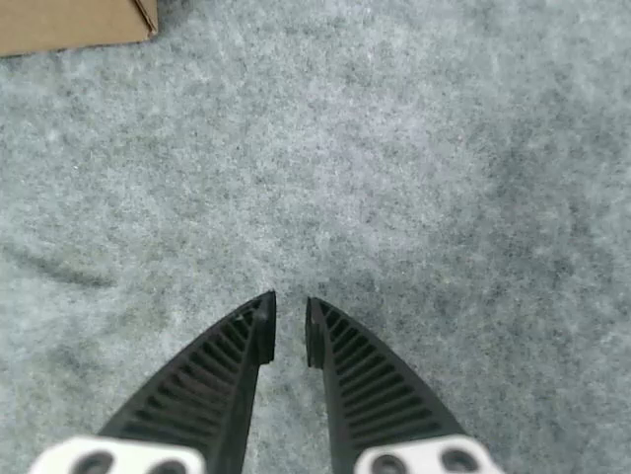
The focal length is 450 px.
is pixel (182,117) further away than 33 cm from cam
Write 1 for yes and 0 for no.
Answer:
0
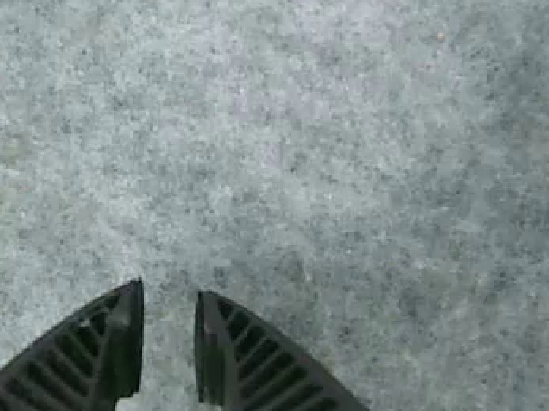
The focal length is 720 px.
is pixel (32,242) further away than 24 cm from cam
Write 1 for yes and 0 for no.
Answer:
0
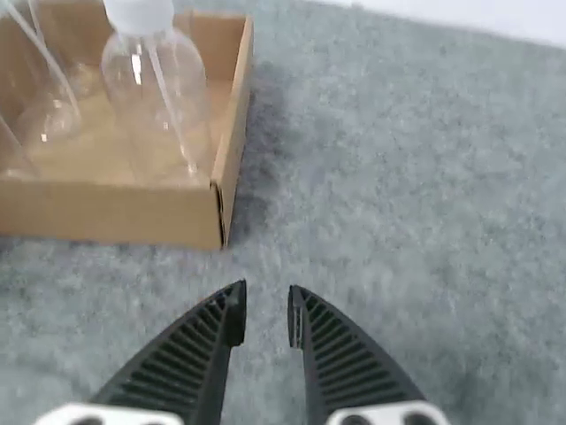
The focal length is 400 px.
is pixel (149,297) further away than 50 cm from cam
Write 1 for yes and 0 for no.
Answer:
0
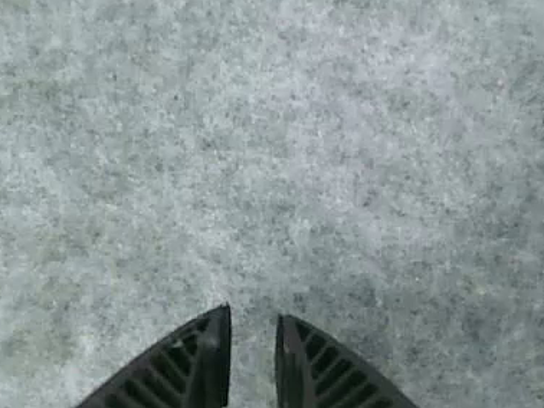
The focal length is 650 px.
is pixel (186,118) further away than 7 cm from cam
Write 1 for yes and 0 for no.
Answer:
1
